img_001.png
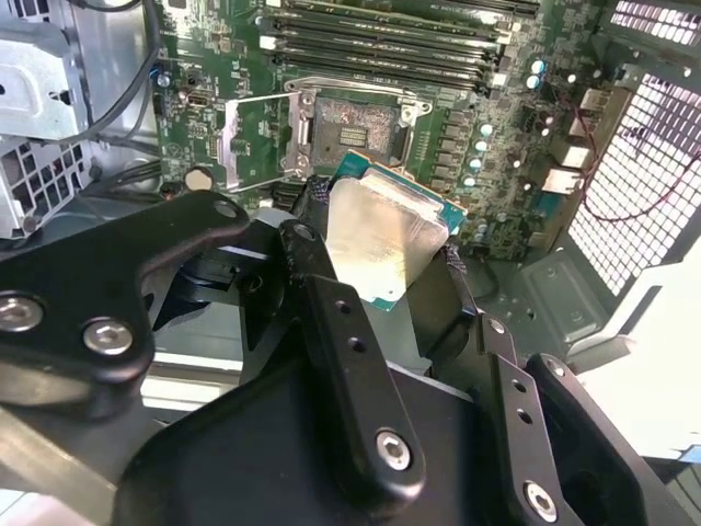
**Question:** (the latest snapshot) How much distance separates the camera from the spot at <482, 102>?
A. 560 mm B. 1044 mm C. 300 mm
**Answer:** C

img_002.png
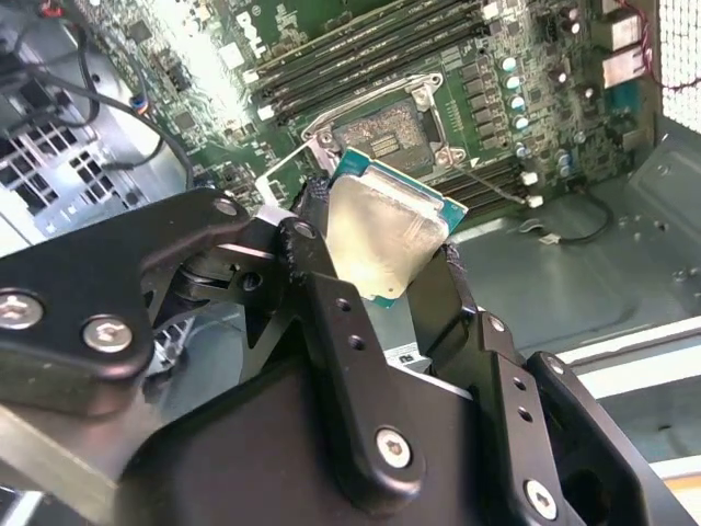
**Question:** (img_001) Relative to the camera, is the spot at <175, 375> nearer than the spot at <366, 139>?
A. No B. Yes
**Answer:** B

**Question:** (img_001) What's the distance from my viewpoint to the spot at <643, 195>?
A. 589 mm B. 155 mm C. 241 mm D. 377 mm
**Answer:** C

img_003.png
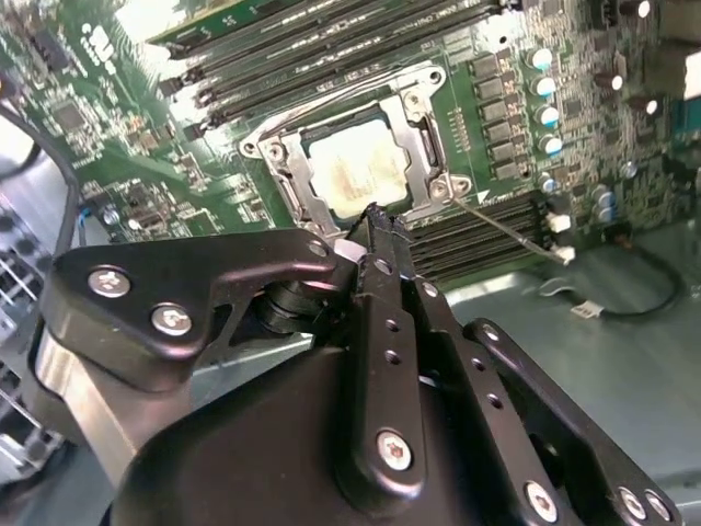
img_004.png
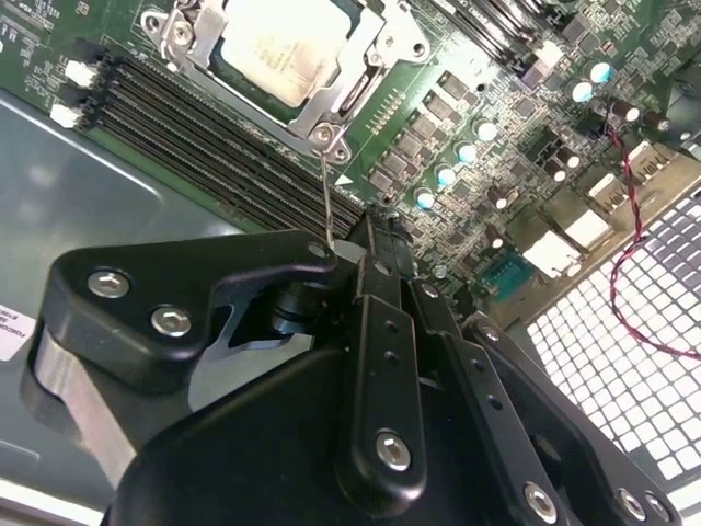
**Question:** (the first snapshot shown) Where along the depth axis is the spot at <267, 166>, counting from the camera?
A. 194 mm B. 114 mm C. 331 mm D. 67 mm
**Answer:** C

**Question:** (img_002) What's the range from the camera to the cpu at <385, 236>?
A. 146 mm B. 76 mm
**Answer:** A

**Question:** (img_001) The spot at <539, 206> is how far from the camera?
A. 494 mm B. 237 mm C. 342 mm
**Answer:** C

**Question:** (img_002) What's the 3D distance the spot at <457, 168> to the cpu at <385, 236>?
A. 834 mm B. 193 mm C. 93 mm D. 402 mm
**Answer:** B

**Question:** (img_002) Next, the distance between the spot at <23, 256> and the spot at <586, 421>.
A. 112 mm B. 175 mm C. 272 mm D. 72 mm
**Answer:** A

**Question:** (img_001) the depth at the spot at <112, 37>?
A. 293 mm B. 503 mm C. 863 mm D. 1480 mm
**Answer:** A

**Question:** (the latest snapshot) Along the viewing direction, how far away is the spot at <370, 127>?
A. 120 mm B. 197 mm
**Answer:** B

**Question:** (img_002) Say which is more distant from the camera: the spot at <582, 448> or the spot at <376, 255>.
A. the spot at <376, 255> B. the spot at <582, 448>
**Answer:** A

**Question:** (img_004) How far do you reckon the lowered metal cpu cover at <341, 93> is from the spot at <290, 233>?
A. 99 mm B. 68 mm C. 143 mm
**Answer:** A

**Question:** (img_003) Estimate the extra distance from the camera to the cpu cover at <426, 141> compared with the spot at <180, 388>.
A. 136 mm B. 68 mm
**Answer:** A

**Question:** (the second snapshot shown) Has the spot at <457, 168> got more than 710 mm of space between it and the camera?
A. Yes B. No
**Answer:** B

